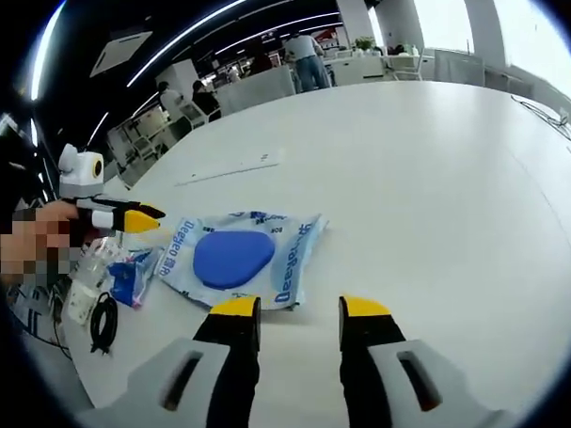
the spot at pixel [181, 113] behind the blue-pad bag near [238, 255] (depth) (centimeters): 254
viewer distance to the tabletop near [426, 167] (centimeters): 22
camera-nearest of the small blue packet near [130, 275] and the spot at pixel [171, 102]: small blue packet near [130, 275]
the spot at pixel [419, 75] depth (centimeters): 148
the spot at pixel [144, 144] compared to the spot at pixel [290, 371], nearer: spot at pixel [290, 371]
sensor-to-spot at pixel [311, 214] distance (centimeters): 23
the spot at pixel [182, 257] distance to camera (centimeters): 24
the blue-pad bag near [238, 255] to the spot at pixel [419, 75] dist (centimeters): 262
